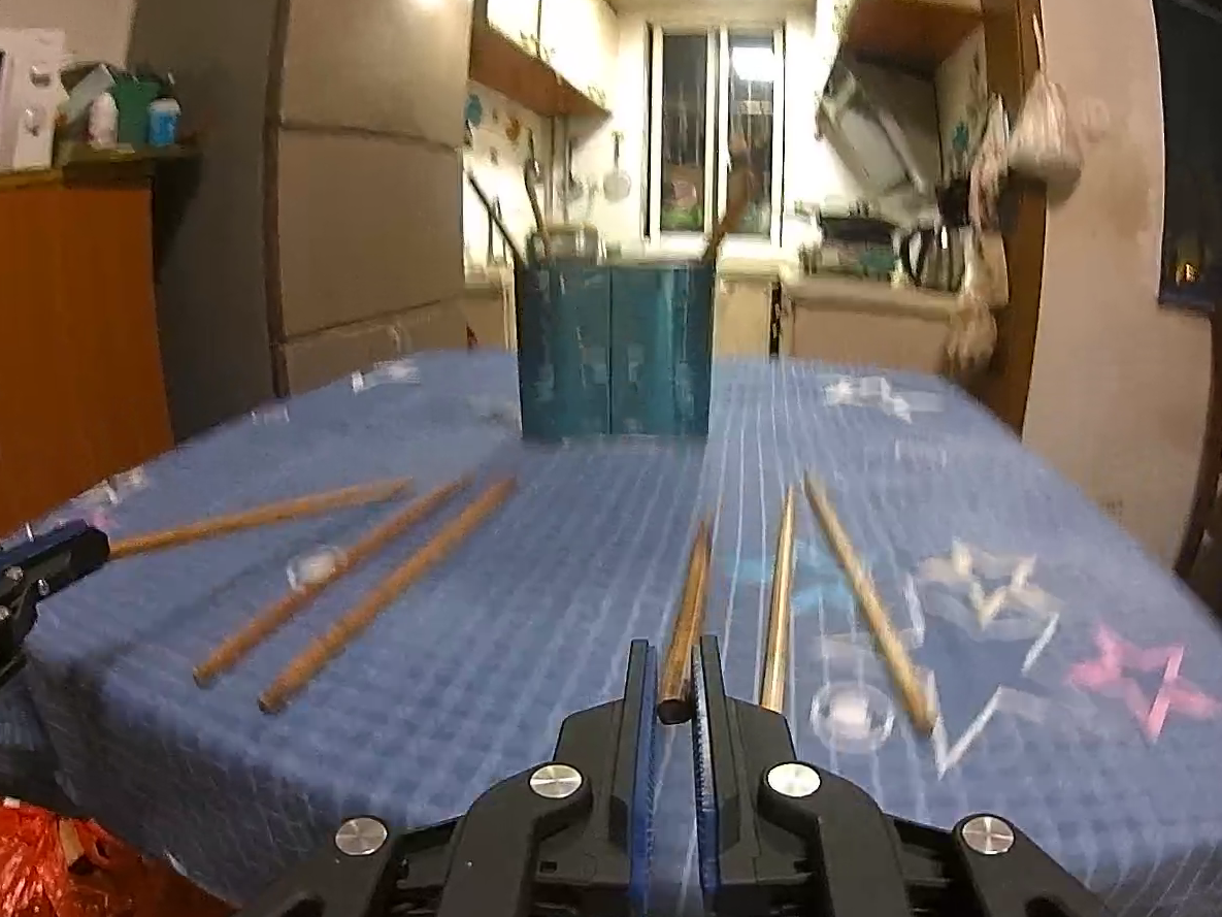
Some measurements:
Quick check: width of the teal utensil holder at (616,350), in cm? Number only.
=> 14.5
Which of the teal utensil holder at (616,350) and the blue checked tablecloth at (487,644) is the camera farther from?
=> teal utensil holder
